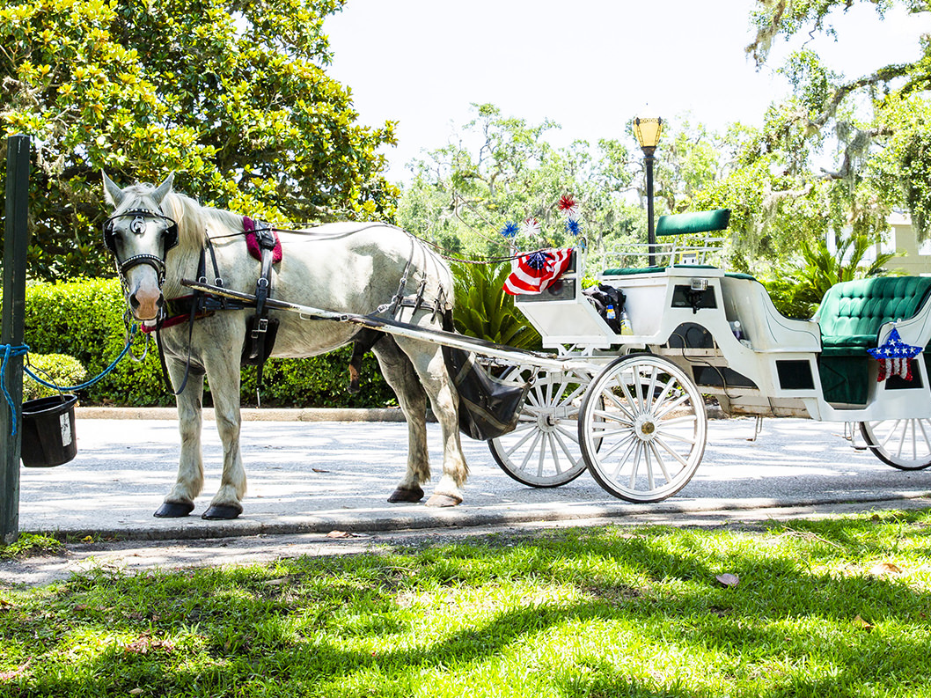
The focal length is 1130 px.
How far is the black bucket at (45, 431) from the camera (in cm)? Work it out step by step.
Endpoints: (49, 396), (49, 467)
Physical span ~ 34.6 cm
Span in the image = 467 - 396 = 71 px
Distance from the camera = focal length * physical span / span in the image = 1130 * 34.6 / 71 = 550.7 cm
